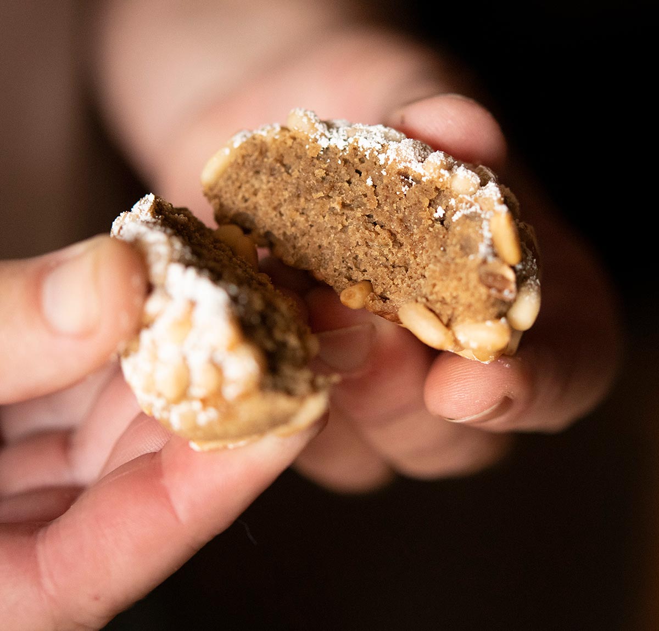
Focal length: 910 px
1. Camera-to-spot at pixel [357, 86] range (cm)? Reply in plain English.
The spot at pixel [357, 86] sits 18.2 cm from the camera.
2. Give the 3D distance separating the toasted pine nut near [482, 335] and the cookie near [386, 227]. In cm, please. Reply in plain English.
The toasted pine nut near [482, 335] and the cookie near [386, 227] are 2.2 cm apart.
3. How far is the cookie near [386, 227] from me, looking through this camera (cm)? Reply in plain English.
The distance from the camera to the cookie near [386, 227] comes out to 13.1 cm.
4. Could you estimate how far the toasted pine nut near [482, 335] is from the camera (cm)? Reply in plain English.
In camera coordinates, the toasted pine nut near [482, 335] has a depth of 12.2 cm.
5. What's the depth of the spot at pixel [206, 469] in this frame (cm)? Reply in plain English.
Measured from the camera, the spot at pixel [206, 469] is 12.4 cm away.
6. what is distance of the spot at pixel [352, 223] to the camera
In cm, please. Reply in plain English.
The spot at pixel [352, 223] appears at a camera distance of 13.2 cm.
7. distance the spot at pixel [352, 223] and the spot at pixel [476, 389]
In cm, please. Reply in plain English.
Between the spot at pixel [352, 223] and the spot at pixel [476, 389], the distance is 3.3 cm.
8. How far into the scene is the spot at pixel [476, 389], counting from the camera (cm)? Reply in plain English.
The distance from the camera to the spot at pixel [476, 389] comes out to 14.2 cm.
